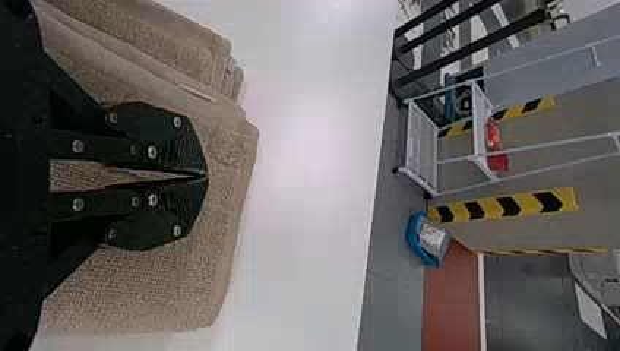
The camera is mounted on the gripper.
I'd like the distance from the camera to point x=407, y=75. around 84.4 in
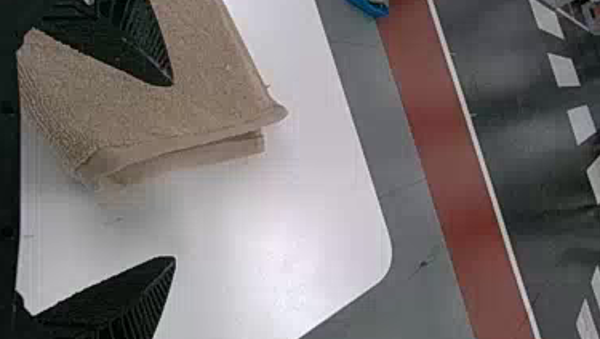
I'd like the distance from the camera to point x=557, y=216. around 138.0 in
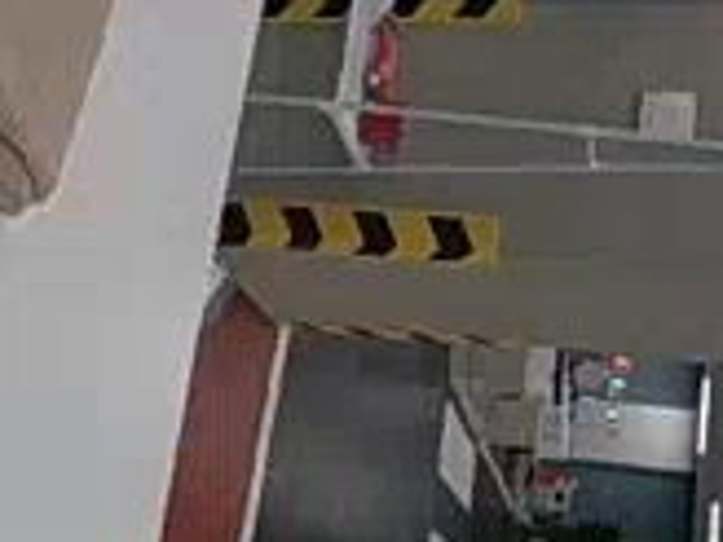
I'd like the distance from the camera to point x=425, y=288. around 103.6 in
